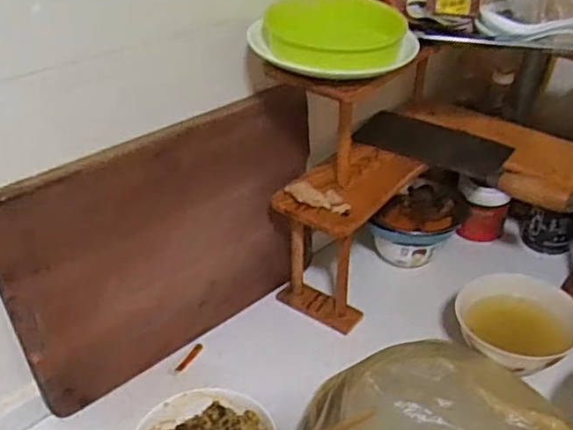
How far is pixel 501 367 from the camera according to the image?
0.688m

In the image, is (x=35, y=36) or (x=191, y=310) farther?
(x=191, y=310)

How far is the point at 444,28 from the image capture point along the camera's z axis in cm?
72.1

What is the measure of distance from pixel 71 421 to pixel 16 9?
16.53 inches

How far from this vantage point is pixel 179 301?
2.558 feet

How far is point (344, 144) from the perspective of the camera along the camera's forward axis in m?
0.744

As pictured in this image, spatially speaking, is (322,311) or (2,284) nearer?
(2,284)

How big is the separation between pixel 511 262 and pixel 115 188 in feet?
1.944

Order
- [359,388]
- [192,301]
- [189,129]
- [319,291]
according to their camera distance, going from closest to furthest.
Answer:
[359,388] < [189,129] < [192,301] < [319,291]

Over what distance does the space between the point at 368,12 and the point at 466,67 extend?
309 mm

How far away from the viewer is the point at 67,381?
712mm

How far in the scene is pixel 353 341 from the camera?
31.73 inches

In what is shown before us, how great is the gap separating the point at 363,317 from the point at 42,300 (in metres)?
0.385

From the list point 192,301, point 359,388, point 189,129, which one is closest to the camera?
point 359,388

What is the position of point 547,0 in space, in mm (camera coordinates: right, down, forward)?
(283, -229, 696)

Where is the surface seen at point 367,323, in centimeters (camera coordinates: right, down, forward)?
(10.6, 14.2, 82.6)

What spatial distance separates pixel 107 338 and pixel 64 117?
23.8cm

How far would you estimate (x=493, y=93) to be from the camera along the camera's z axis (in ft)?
3.010

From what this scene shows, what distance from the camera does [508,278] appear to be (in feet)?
2.584

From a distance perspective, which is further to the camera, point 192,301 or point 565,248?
point 565,248

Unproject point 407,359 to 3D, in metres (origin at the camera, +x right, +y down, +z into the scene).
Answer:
(0.125, 0.149, 0.646)

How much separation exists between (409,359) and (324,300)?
22.1 centimetres

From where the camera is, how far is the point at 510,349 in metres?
0.732
